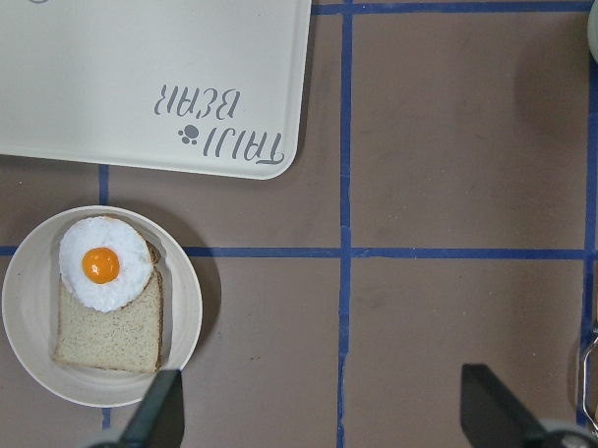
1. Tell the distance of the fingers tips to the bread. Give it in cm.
35.0 cm.
